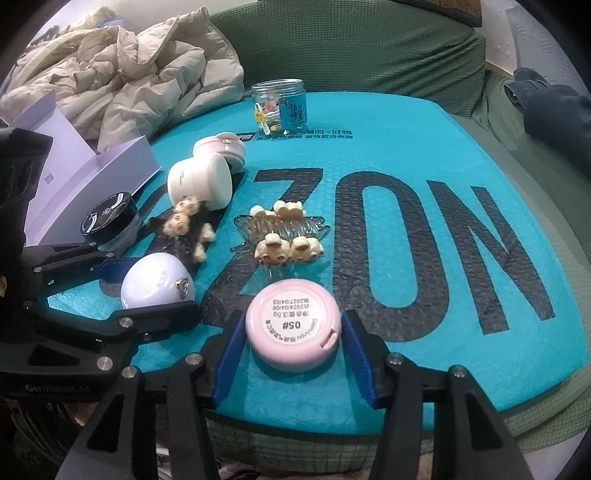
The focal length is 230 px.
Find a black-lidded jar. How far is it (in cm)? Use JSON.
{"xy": [113, 222], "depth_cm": 15.2}
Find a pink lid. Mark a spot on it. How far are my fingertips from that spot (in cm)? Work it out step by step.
Where the fingertips would meet: at (295, 317), depth ≈ 12.9 cm
Pink lid: at (294, 319), depth ≈ 9.6 cm
Forward = object depth − fingertip depth = 9.6 − 12.9 = -3.3 cm
Right of the fingertips ≈ -0.1 cm
Down from the fingertips ≈ -0.9 cm
Straight-line distance = √(forward² + right² + down²) = √((-3.3)² + (-0.1)² + (-0.9)²) = 3.4 cm
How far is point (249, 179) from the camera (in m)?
0.227
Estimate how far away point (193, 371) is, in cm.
6.4
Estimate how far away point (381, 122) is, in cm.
30.7
